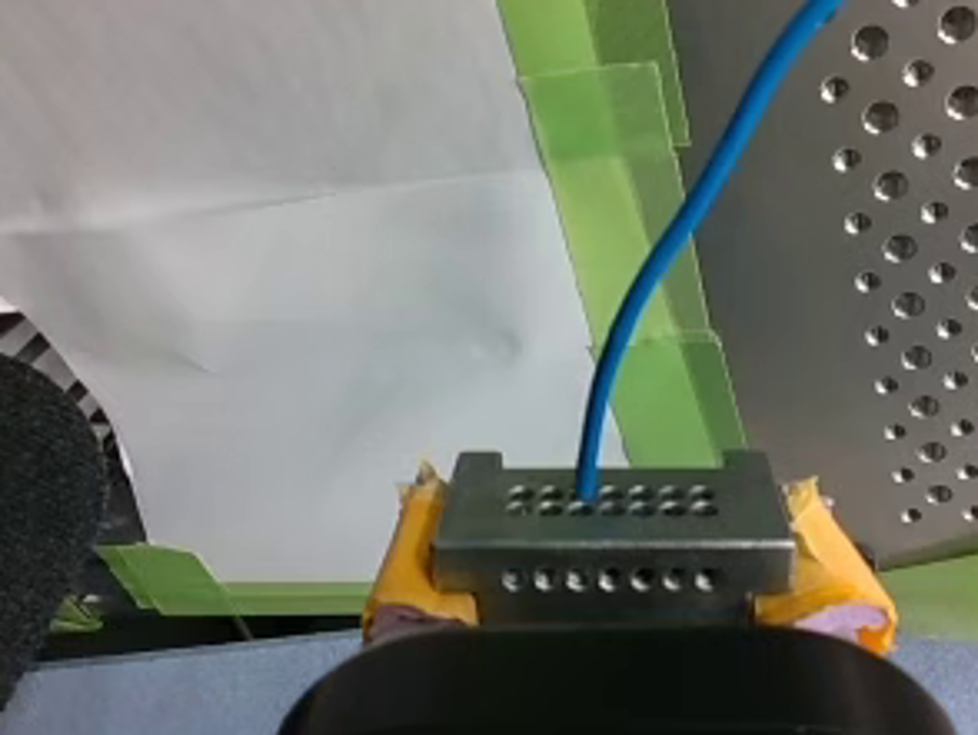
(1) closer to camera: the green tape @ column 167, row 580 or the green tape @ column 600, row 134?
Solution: the green tape @ column 600, row 134
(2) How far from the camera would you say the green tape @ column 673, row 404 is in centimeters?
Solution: 34.4 cm
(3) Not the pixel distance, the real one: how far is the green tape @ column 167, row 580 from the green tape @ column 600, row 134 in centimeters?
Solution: 35.9 cm
